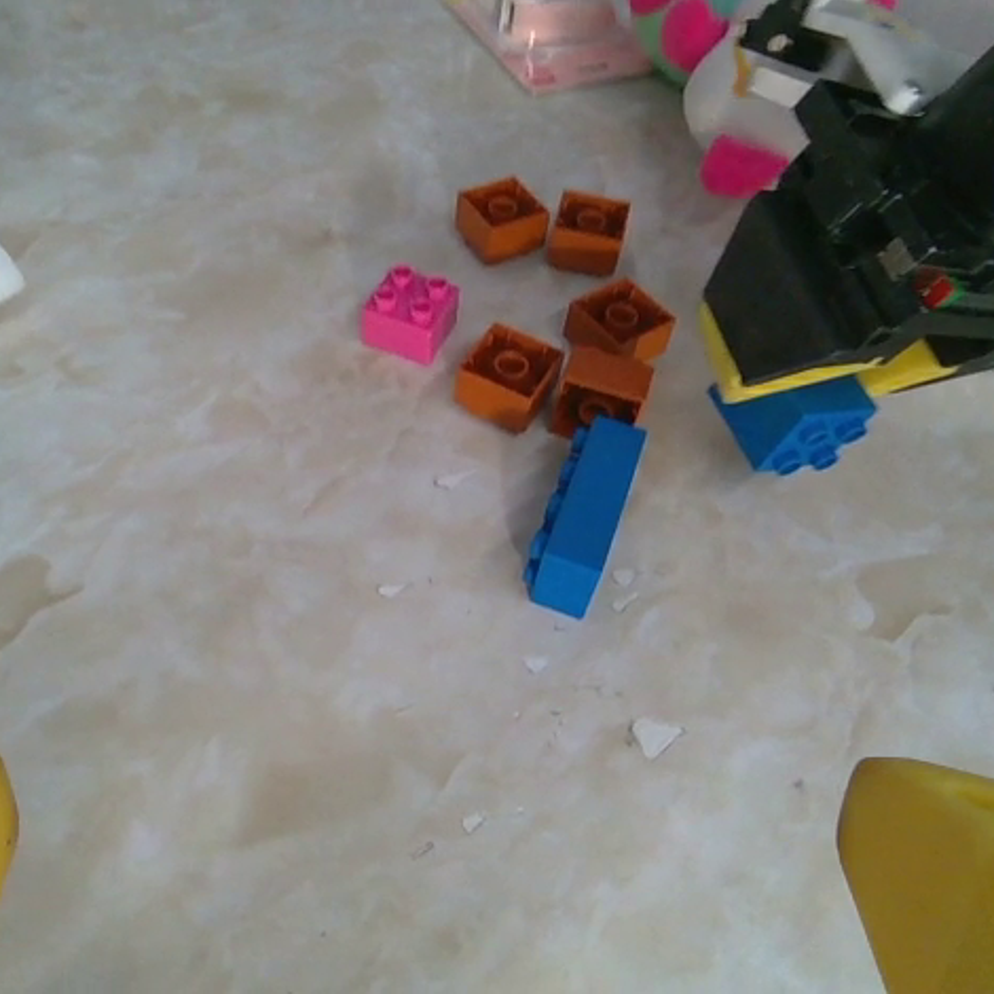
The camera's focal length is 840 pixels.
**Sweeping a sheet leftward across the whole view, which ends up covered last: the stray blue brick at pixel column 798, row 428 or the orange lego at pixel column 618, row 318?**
The orange lego.

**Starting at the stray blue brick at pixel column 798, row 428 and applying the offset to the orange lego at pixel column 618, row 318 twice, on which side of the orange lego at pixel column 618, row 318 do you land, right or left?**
Left.

